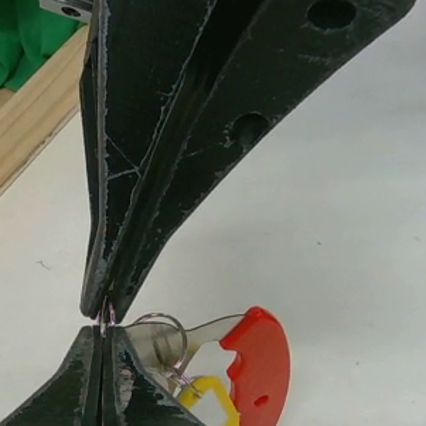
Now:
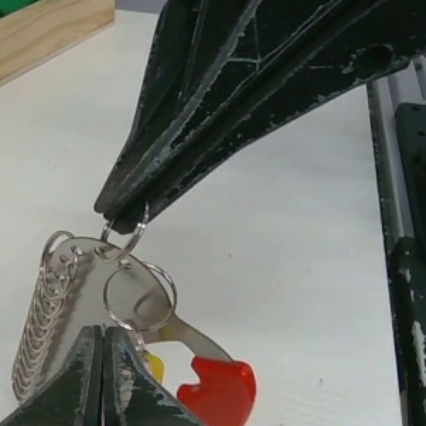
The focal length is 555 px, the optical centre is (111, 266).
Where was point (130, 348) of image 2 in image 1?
on the gripper
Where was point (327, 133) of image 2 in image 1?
[419, 59]
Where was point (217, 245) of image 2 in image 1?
[303, 234]
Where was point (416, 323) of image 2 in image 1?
out of view
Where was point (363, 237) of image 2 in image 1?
out of view
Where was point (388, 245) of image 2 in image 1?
out of view
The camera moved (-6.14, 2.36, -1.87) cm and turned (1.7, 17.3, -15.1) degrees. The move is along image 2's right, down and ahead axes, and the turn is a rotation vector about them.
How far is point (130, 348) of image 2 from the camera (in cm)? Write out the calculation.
Same point in image 1: it moves with the camera, so can't triangulate
Depth ≈ 12.5 cm
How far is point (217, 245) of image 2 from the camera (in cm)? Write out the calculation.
Same point in image 1: (303, 234)
Lens distortion: small
With the camera's turn undone = (303, 234) rotated by (-1.7, -17.3, 15.1) degrees = (130, 279)
Disparity in x = 130 - 217 = -87 px
Pixels from centre = 130 - 111 = 19 px
Depth = (focal length * move right - pixels from centre * move ahead) / disparity = (555 * (-6.14) - 19 * (-1.87)) / (-87) = (-3407.7 - (-35.53)) / (-87) = -3372.17 / (-87) = 38.8 cm
